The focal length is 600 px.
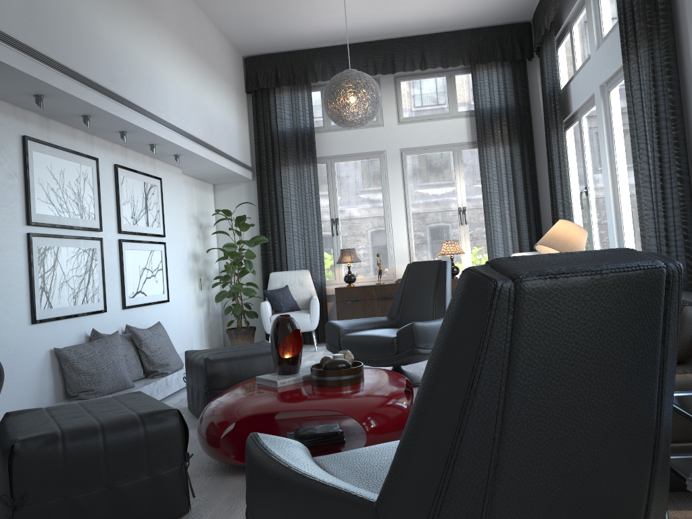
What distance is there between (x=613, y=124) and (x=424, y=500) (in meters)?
4.35

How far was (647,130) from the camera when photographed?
11.9ft

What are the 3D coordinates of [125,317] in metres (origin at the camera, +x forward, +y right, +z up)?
(4.47, -1.65, -0.62)

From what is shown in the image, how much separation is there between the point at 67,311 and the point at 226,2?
3188 millimetres

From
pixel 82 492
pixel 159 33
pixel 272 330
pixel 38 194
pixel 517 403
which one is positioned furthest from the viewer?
pixel 159 33

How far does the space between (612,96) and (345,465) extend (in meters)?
4.13

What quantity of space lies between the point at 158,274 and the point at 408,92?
11.3 ft

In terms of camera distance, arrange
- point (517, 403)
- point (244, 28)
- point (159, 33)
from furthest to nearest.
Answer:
point (244, 28), point (159, 33), point (517, 403)

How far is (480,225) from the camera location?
657 centimetres

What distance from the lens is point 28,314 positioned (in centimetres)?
339

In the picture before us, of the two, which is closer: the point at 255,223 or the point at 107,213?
the point at 107,213

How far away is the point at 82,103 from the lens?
3.48 metres

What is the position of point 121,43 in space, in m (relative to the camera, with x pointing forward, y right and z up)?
(3.95, -1.48, 1.27)

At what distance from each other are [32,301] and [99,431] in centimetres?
178

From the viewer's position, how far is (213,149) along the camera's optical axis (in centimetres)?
568

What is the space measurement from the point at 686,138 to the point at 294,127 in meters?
4.27

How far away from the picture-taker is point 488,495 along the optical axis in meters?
0.87

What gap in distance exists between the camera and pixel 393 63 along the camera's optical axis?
6.59 metres

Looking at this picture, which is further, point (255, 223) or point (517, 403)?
point (255, 223)

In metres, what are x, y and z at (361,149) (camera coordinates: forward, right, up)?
(6.75, 0.17, 0.98)

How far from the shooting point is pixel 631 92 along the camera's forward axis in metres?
3.74

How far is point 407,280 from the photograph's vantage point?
14.7 ft

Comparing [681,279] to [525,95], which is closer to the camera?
[681,279]
